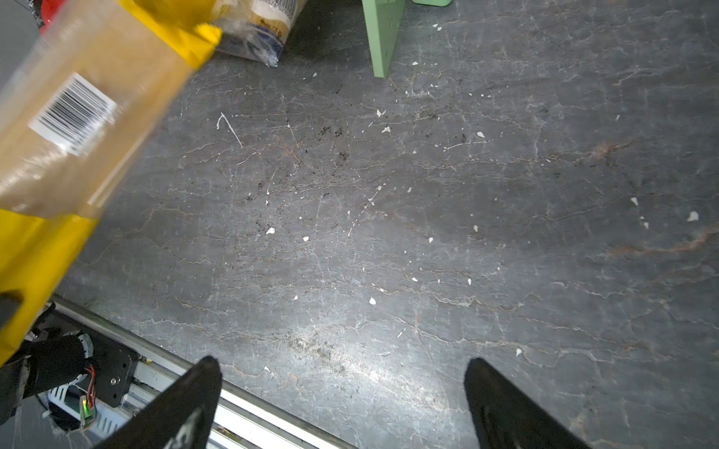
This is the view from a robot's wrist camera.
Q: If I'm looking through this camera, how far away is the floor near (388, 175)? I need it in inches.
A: 12.4 inches
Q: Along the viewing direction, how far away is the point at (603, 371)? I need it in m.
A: 0.247 meters
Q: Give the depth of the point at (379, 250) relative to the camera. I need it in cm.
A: 30.6 centimeters
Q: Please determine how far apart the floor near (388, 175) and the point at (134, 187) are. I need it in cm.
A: 40.3 centimeters
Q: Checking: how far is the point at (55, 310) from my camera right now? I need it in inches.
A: 15.7 inches
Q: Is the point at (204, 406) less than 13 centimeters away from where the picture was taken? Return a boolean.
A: true
